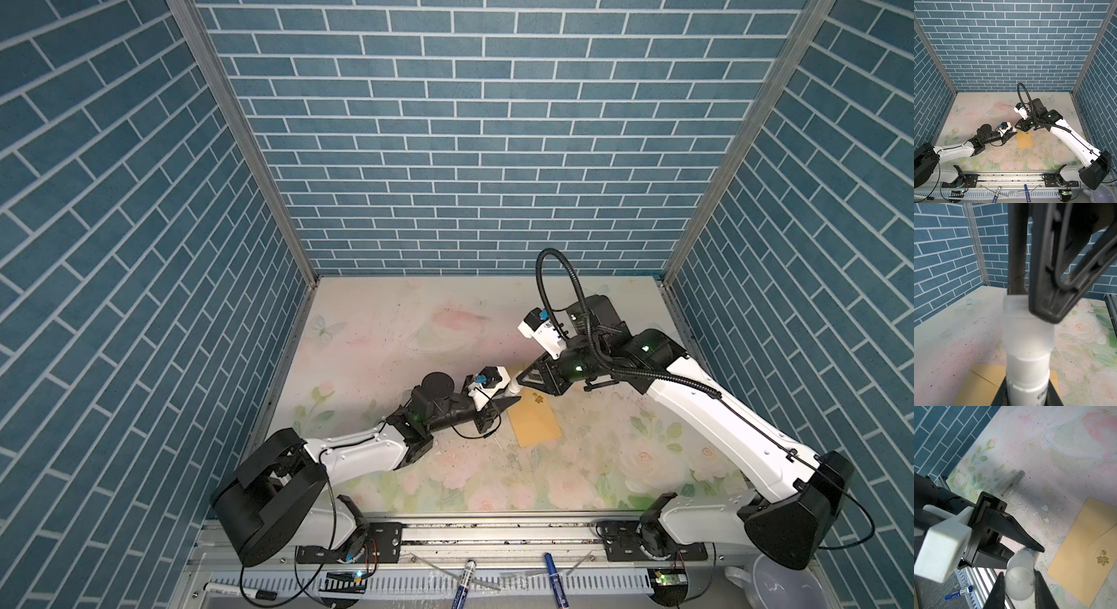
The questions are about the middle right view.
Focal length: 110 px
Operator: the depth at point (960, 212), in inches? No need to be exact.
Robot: Somewhere near 25 in.
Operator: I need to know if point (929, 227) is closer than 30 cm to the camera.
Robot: no
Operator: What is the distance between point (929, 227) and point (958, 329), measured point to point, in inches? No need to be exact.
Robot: Straight line: 16 in.
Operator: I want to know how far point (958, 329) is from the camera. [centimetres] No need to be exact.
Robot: Approximately 44 cm.
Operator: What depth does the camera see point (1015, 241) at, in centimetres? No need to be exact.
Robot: Point (1015, 241) sits about 7 cm away.
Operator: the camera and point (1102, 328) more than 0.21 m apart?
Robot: yes
